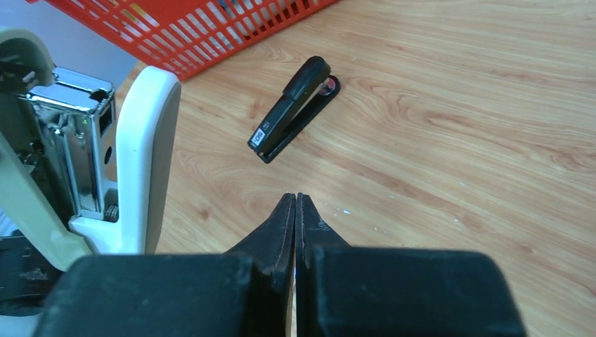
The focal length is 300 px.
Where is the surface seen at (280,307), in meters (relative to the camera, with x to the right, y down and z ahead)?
(-0.003, 0.027, 0.057)

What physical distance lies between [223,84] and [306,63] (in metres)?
0.178

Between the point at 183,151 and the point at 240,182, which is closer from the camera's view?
the point at 240,182

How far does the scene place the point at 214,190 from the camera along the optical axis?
0.429 meters

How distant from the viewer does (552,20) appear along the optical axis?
350 millimetres

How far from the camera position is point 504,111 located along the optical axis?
333 millimetres

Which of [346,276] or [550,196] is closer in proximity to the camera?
[346,276]

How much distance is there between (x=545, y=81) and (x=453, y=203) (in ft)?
0.564

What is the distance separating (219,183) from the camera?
43.0 cm

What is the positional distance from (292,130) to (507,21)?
0.298 m

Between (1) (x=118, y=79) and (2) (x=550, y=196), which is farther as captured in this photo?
(1) (x=118, y=79)

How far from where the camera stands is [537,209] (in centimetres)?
29.1

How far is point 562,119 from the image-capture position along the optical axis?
0.311 metres

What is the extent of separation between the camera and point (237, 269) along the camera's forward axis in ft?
0.111

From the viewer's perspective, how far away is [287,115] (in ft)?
1.251

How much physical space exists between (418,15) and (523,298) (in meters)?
0.363

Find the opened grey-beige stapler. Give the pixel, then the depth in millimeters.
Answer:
(143, 140), 78 millimeters

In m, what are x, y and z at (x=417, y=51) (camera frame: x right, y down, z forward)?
(0.161, -0.152, 0.396)

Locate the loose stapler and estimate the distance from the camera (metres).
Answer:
(294, 109), 0.382 metres
